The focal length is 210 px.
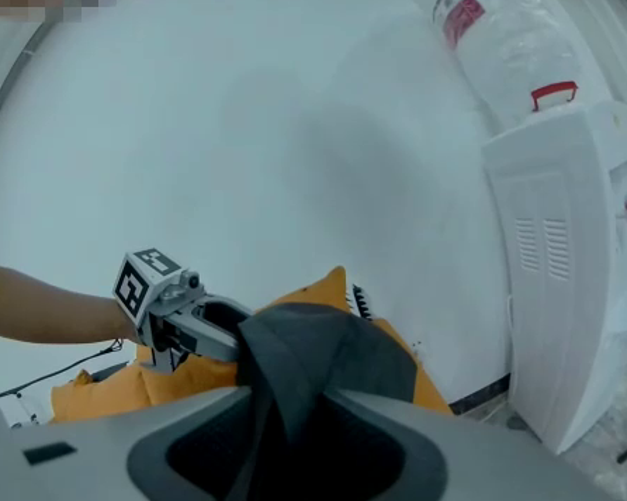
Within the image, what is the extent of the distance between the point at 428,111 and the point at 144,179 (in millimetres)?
768

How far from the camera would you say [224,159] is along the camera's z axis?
49.2cm

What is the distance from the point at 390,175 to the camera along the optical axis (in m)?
0.49

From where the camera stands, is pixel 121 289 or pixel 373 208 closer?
pixel 121 289

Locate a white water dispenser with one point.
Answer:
(574, 262)

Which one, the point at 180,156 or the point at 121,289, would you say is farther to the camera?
the point at 180,156

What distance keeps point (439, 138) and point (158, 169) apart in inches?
28.63

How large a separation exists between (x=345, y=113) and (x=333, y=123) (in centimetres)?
3.7

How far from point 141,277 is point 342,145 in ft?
1.55

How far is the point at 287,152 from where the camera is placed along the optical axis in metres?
0.49

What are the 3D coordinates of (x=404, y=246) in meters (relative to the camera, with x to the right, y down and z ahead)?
(0.217, -0.012, 0.504)

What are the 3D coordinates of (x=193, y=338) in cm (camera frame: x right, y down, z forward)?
(-13.2, 9.5, 19.8)

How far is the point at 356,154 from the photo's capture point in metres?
0.48

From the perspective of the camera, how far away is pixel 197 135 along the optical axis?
487 millimetres

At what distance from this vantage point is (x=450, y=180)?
48.2cm

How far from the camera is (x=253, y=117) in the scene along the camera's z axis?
1.574 ft

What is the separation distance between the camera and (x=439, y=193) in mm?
487
